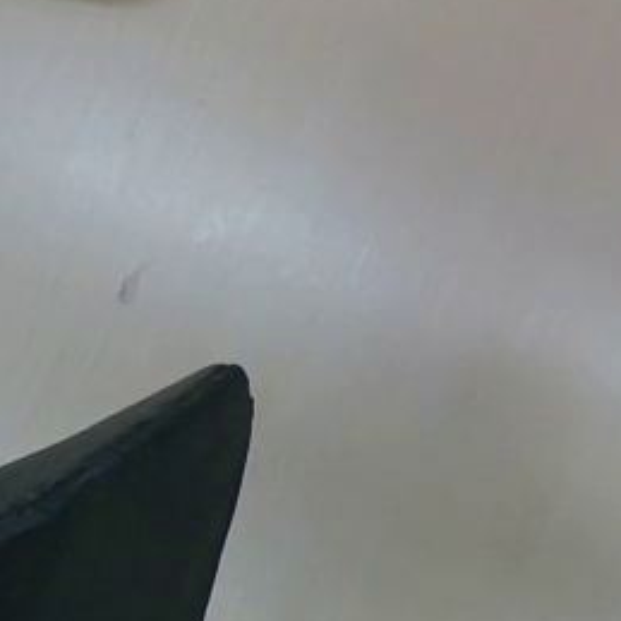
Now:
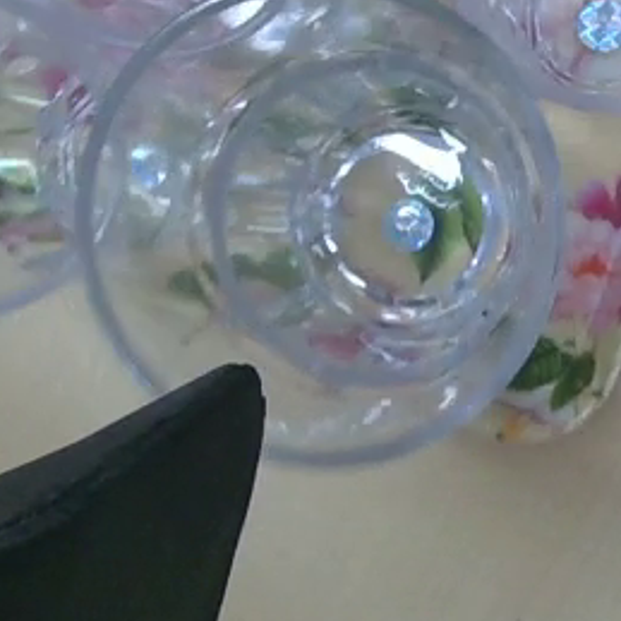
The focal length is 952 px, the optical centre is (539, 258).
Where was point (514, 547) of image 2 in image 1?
[120, 81]
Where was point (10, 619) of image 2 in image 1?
on the gripper
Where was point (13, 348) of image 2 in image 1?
out of view
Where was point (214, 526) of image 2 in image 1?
on the gripper
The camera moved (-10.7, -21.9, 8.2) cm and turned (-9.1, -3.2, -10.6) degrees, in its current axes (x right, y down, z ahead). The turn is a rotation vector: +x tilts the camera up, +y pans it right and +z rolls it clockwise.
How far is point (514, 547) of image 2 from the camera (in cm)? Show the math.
In image 1: (120, 81)
Lens distortion: small
Corrected for the turn = (120, 81) rotated by (9.1, 3.2, 10.6) degrees = (217, -148)
Disparity in y = -148 - 547 = -695 px
Pixels from centre = -148 - 258 = -406 px
Depth = (focal length * move down - pixels from centre * move ahead) / disparity = (952 * (-21.9) - (-406) * 8.2) / (-695) = (-20848.8 - (-3329.2)) / (-695) = -17519.6 / (-695) = 25.2 cm
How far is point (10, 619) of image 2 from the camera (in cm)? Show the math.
In image 1: it moves with the camera, so can't triangulate
Depth by eye ~ 8.0 cm
